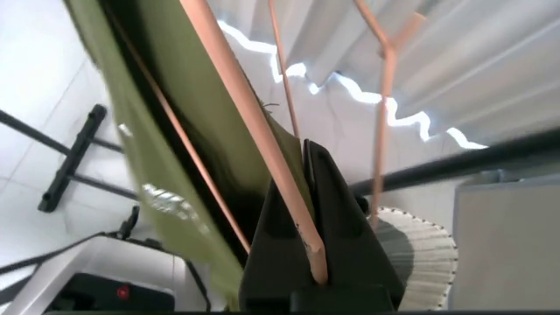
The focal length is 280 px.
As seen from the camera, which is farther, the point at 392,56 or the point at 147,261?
the point at 392,56

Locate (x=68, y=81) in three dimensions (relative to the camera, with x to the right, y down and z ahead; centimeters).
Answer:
(-78.5, -28.5, 105.1)

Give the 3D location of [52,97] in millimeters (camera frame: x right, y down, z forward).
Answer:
(-826, -221, 1024)

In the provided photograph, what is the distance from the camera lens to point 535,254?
3.260 ft

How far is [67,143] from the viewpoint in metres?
1.00

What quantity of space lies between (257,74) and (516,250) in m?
1.23

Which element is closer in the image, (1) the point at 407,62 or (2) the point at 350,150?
(1) the point at 407,62

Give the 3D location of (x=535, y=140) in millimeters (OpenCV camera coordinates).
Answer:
(161, -11, 175)

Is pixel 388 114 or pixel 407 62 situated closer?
pixel 407 62

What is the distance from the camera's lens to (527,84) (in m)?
0.95

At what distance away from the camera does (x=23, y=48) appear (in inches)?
40.80

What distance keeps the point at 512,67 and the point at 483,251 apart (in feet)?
2.41

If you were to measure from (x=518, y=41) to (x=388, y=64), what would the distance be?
0.39 m

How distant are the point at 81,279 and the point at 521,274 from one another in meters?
1.42

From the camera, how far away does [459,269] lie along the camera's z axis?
4.026 feet

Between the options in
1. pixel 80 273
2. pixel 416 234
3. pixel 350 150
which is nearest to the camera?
pixel 80 273

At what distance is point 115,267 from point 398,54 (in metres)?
1.14

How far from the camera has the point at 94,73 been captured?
1076 millimetres

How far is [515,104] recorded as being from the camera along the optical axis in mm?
1053

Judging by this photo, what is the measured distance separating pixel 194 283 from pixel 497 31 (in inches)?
44.87

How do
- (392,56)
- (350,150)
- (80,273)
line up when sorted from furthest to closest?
(350,150), (392,56), (80,273)

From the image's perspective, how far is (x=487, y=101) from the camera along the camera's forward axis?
42.37 inches

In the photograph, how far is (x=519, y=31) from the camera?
2.607ft
